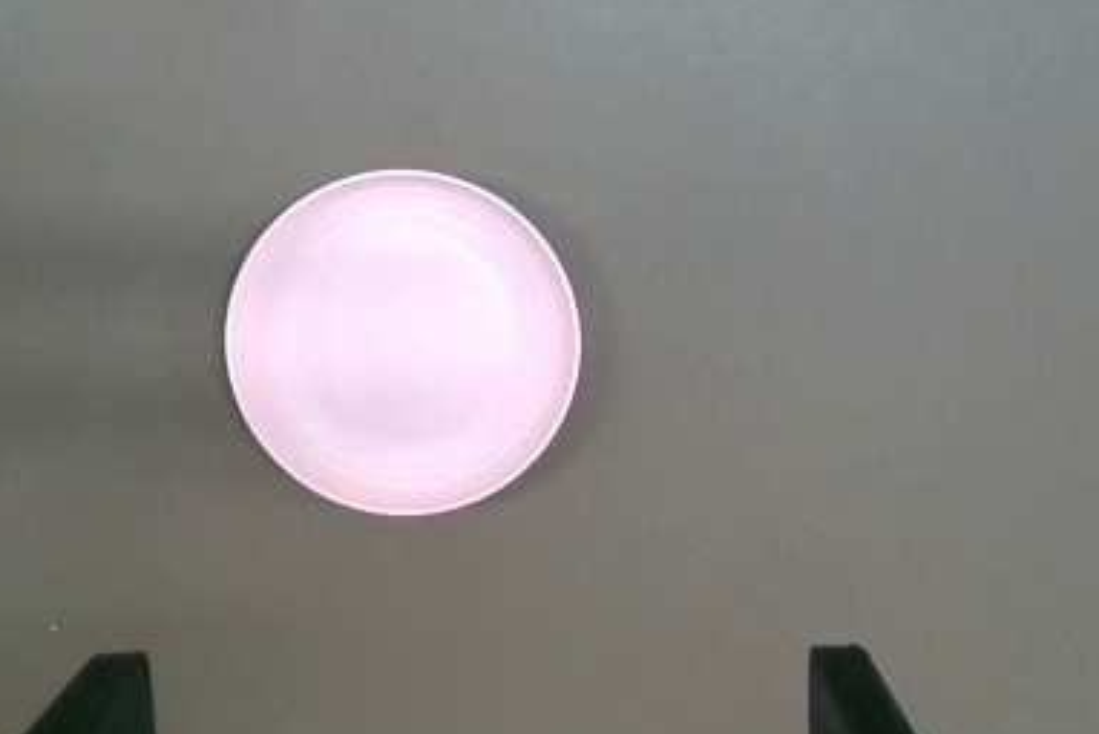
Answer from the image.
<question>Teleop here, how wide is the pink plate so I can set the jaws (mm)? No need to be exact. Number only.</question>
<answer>197</answer>
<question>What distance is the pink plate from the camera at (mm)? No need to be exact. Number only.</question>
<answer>639</answer>
